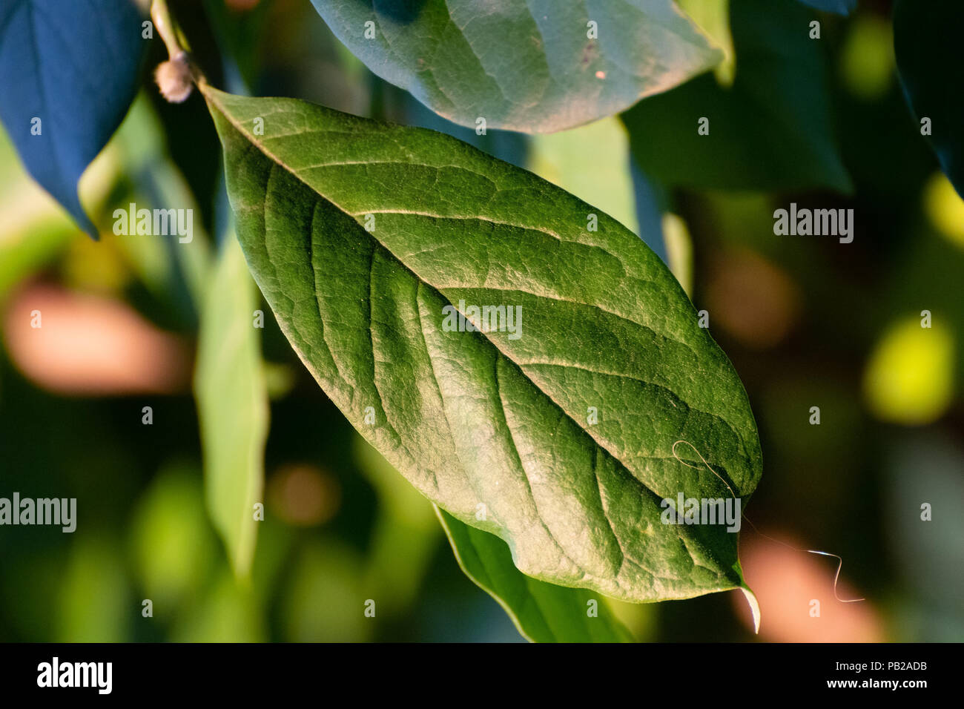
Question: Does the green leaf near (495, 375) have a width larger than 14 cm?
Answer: no

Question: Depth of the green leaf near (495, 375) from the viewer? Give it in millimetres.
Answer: 146 mm

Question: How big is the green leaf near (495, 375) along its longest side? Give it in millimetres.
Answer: 125 mm

